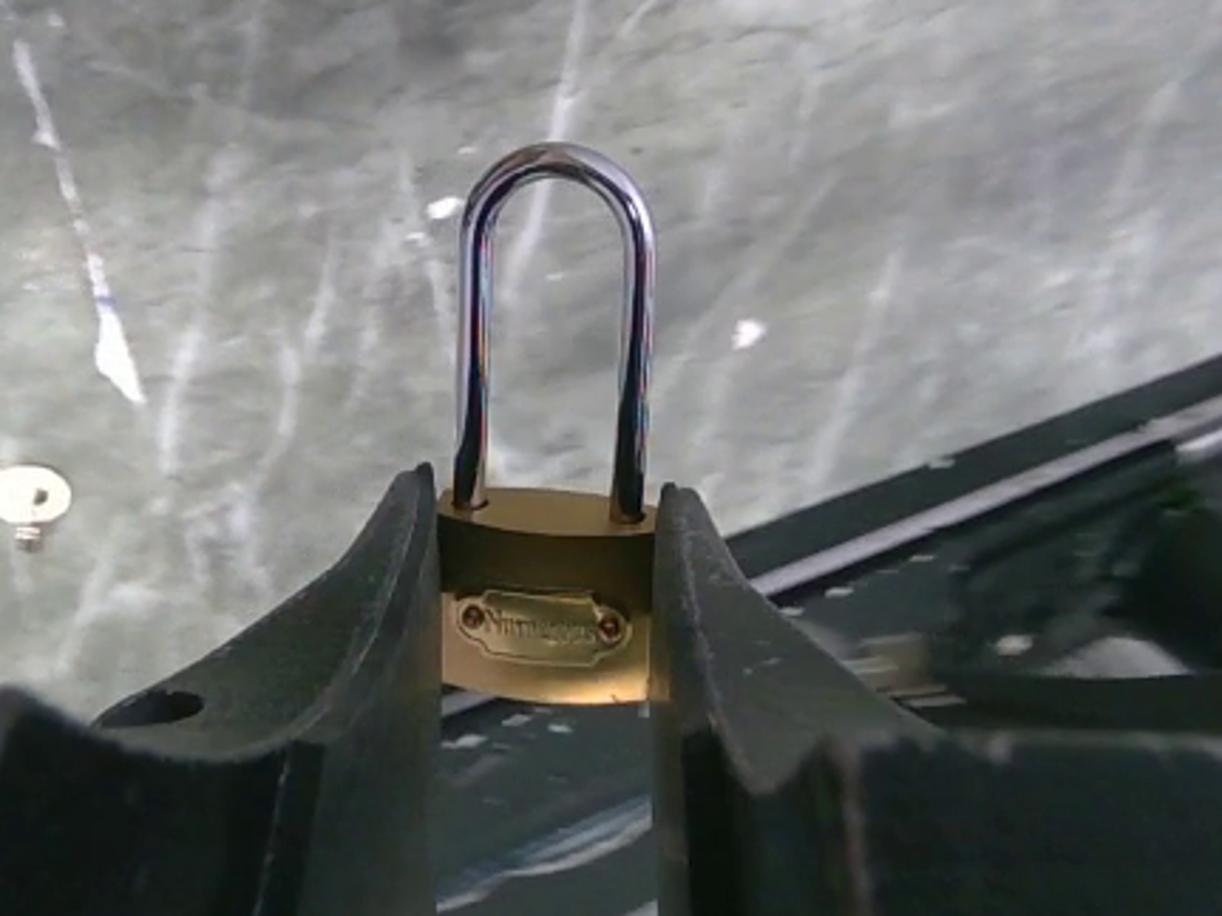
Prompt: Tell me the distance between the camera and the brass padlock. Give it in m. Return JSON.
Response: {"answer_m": 0.147}

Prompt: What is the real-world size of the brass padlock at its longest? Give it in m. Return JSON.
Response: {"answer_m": 0.074}

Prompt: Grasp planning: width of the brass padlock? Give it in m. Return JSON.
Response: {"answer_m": 0.024}

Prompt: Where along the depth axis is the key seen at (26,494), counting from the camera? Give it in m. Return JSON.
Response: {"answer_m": 0.271}

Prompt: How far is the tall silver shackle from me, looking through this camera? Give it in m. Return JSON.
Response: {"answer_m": 0.139}

